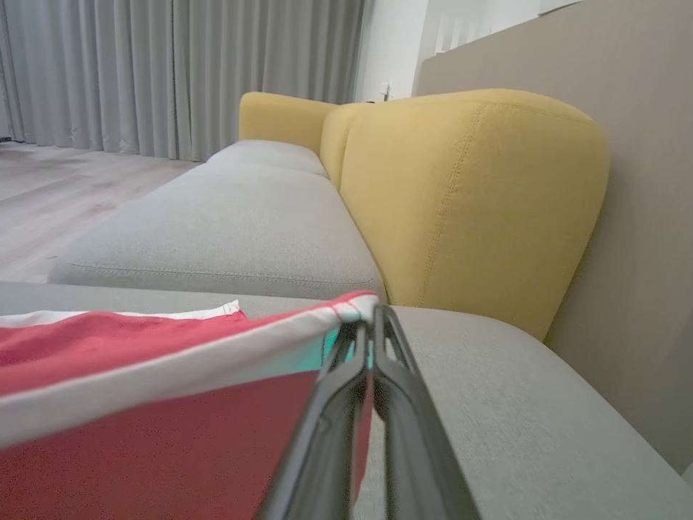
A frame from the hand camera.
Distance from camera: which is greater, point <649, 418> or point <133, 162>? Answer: point <133, 162>
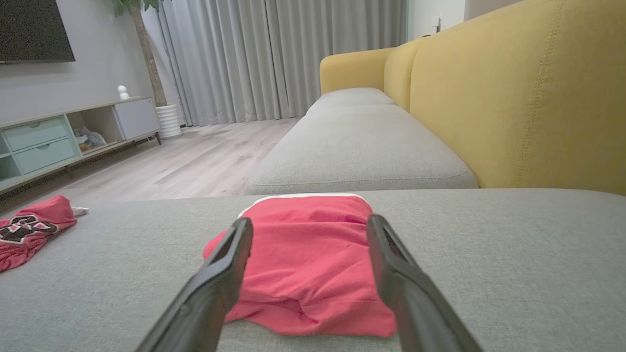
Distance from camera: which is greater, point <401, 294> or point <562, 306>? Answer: point <562, 306>
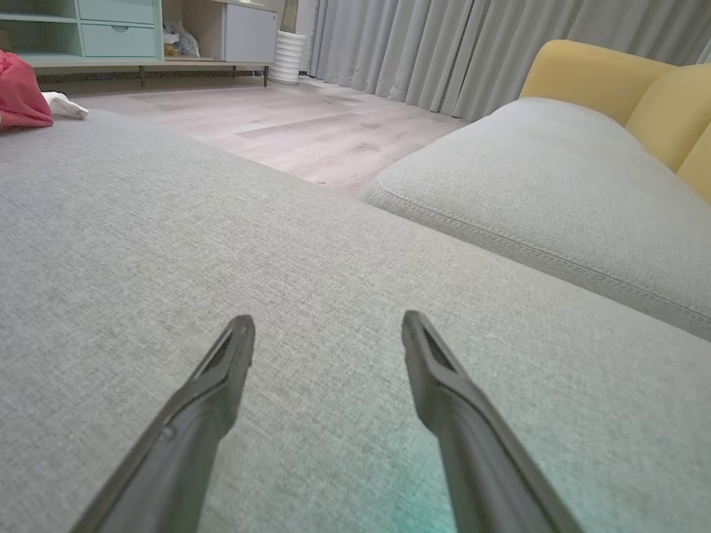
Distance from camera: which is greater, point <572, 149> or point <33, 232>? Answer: point <572, 149>
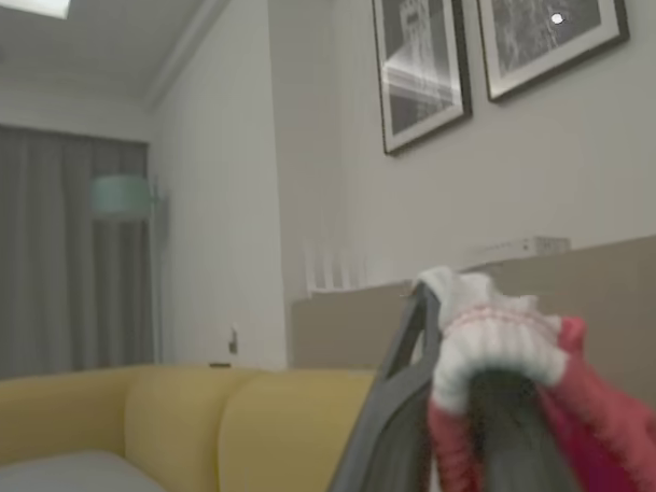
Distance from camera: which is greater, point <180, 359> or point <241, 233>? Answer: point <180, 359>
